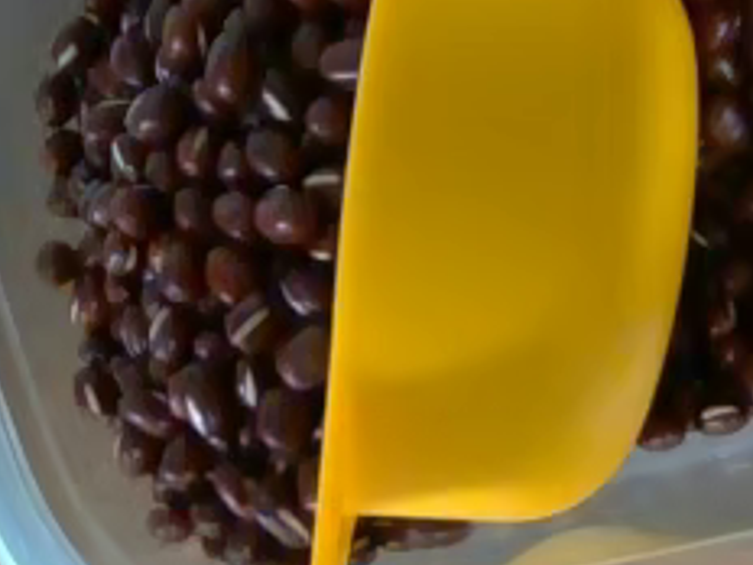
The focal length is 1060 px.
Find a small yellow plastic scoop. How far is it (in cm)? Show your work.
Pixel: (520, 176)
Endpoints: (335, 314), (665, 349)
Span in pixels = sqrt((665 - 335)^2 + (349 - 314)^2) = 332 px
Actual span ≈ 3.1 cm
Depth = focal length * actual span / span in pixels = 1060 * 3.1 / 332 = 9.9 cm
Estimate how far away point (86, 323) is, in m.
0.145
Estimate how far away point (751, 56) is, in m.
0.109
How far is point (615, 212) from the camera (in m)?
0.096
